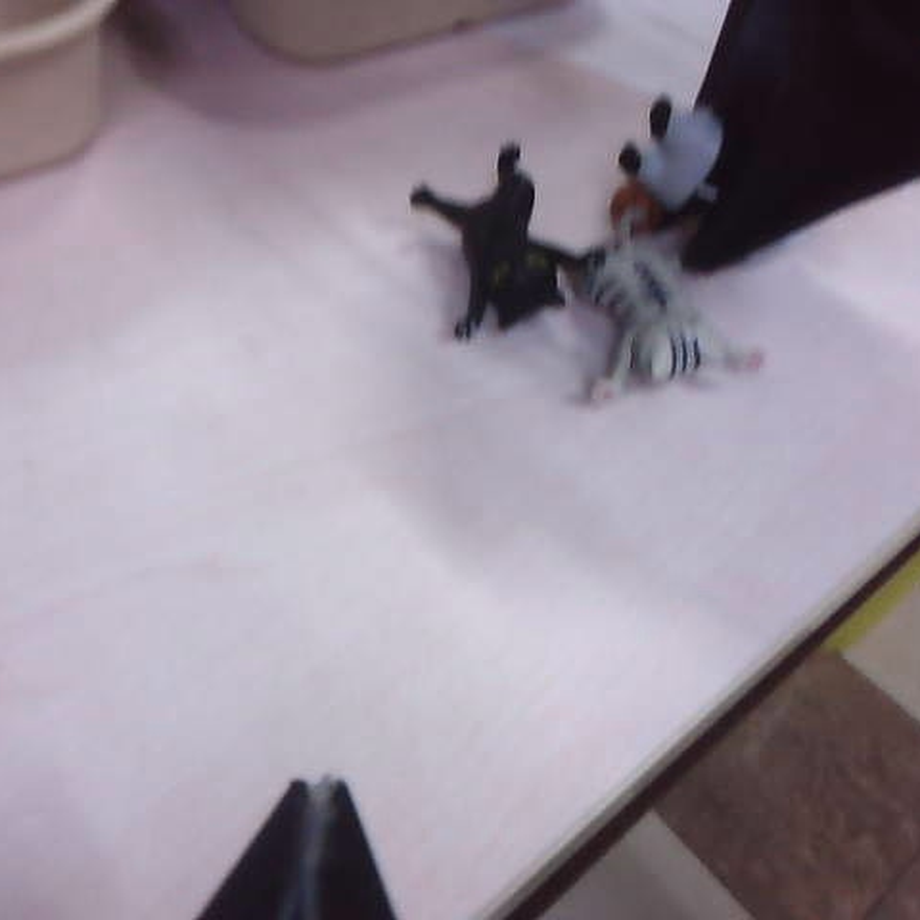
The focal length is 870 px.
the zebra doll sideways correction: right by 73 mm
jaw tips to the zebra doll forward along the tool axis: 142 mm
